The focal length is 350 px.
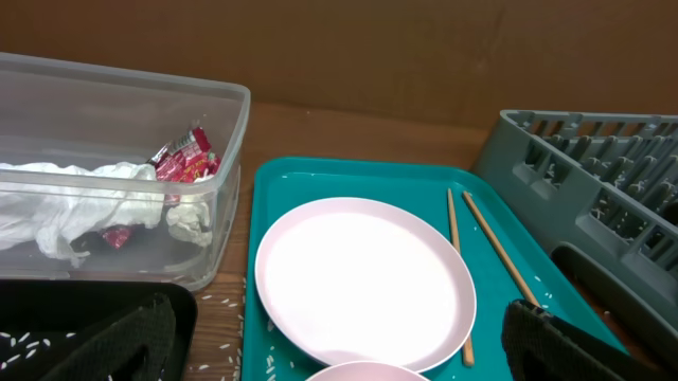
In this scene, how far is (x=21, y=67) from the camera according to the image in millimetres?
318

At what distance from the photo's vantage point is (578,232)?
0.360 meters

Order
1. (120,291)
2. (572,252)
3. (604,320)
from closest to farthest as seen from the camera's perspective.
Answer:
(120,291) < (604,320) < (572,252)

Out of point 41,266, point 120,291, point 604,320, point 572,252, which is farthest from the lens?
point 572,252

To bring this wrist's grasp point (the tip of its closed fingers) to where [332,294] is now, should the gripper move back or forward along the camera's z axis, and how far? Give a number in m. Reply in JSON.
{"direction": "forward", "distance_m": 0.192}

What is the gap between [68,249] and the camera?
253mm

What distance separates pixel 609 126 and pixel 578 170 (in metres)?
0.287

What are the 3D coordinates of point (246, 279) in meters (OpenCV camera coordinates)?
(-0.077, 0.072, 0.279)

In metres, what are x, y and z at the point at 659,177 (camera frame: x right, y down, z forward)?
(0.528, -0.024, 0.563)

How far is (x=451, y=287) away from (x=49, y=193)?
307 mm

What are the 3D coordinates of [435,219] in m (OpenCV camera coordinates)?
(0.111, 0.032, 0.399)

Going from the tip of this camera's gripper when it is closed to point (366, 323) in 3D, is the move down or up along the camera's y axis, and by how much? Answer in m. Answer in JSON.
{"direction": "down", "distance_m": 0.070}

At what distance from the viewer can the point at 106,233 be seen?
0.248m

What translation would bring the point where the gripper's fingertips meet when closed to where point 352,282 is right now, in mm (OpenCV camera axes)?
(11, 46, 206)

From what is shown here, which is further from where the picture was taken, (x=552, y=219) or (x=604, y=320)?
(x=552, y=219)

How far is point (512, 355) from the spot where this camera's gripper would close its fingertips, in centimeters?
4.8

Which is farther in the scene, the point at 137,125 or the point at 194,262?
the point at 137,125

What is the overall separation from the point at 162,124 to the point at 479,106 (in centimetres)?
53.1

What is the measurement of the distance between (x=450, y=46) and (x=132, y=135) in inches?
19.19

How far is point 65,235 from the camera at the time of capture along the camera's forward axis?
248 millimetres

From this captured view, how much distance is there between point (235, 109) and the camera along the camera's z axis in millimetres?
354

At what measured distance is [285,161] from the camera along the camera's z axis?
42.0cm

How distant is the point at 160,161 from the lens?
0.311 m

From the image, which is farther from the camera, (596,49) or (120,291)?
(596,49)

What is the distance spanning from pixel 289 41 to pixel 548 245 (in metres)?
0.461

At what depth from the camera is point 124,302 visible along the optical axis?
0.730 ft

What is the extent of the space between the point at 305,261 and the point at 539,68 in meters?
0.560
